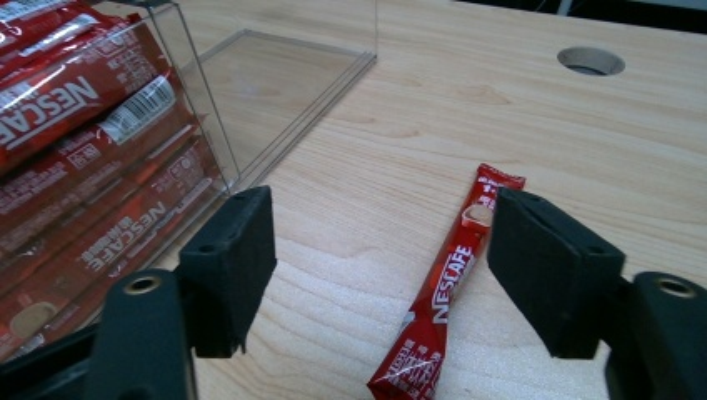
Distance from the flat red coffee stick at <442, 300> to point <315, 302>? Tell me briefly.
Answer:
That's roughly 56 mm.
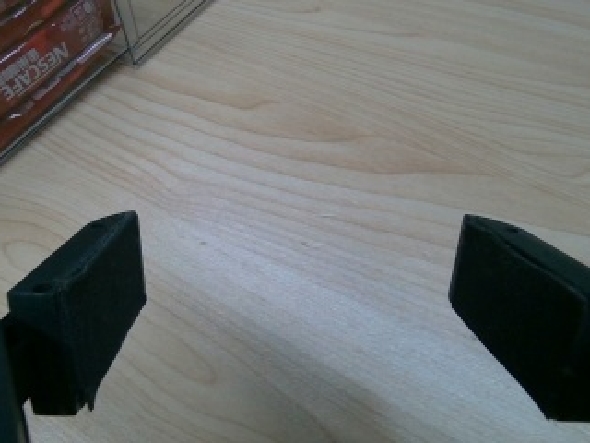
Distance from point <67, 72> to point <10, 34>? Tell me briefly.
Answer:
That's roughly 33 mm.
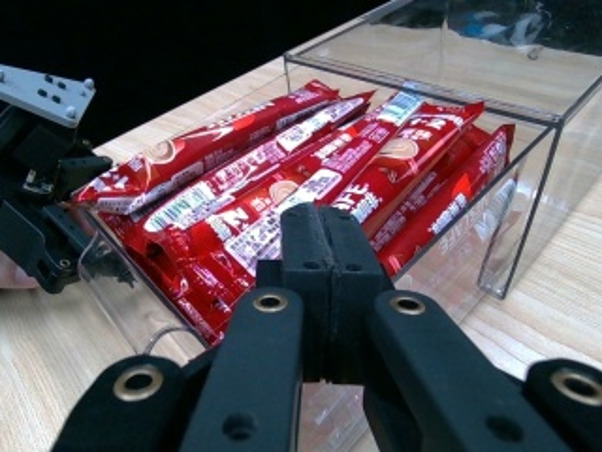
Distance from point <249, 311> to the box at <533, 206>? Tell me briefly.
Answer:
That's roughly 164 mm.
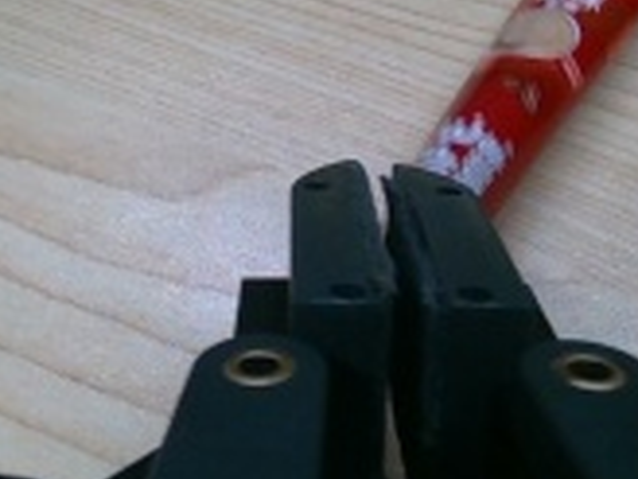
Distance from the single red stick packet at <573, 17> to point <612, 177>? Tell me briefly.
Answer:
That's roughly 29 mm.
